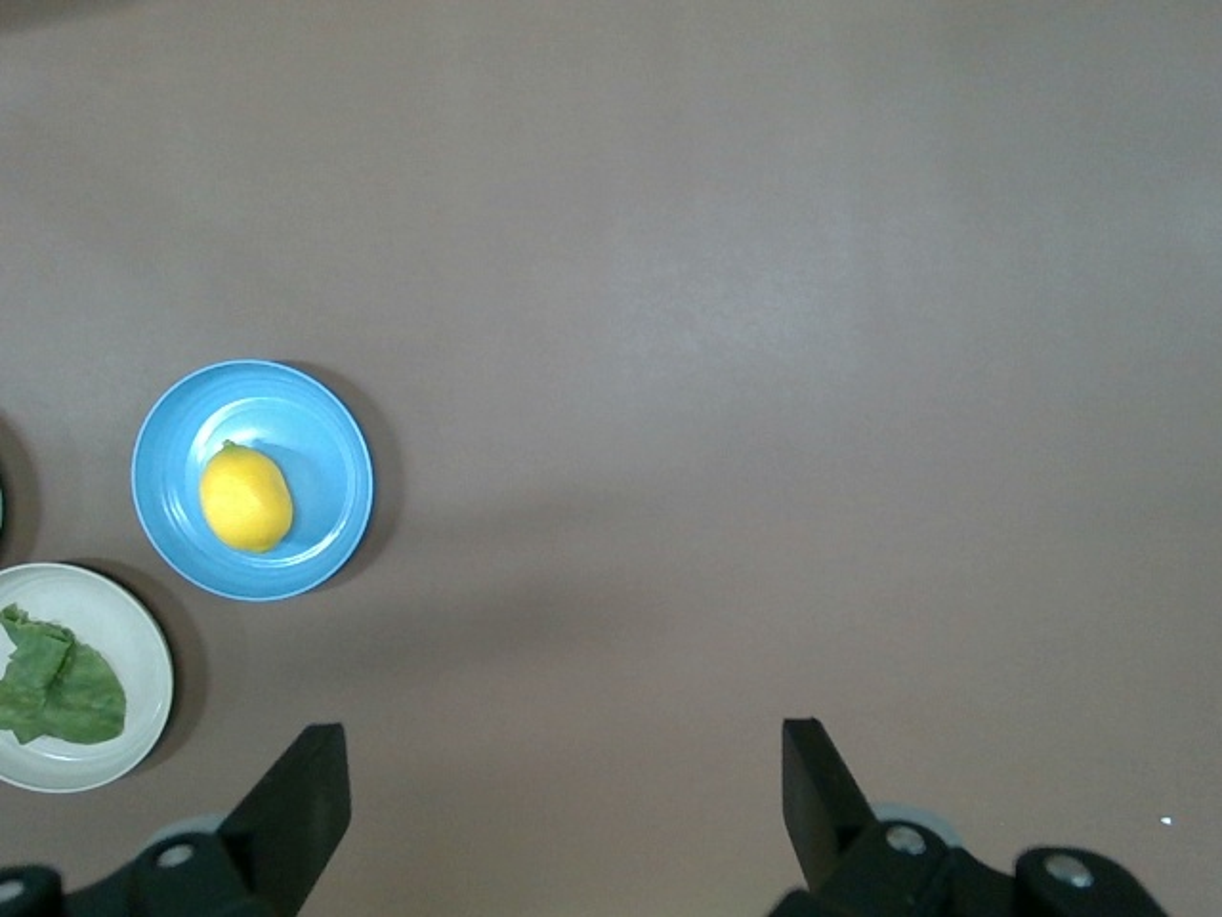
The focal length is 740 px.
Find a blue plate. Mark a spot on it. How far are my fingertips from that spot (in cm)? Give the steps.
Where the fingertips would meet: at (566, 730), depth ~ 16.4 cm
Blue plate: at (264, 405), depth ~ 60.9 cm
Forward = object depth - fingertip depth = 60.9 - 16.4 = 44.5 cm
Right of the fingertips ~ -27.9 cm
Down from the fingertips ~ -10.6 cm
Distance = sqrt(forward**2 + right**2 + down**2) = sqrt(44.5**2 + (-27.9)**2 + (-10.6)**2) = 53.6 cm
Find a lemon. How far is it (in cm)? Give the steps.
Location: (243, 491)
Edges: (208, 462), (281, 535)
Span in pixels = sqrt((281 - 208)**2 + (535 - 462)**2) = 103 px
Physical span ~ 7.8 cm
Distance = focal length * physical span / span in pixels = 740 * 7.8 / 103 = 56.0 cm
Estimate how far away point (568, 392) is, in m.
0.615
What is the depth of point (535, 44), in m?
0.591
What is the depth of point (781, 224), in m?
0.602
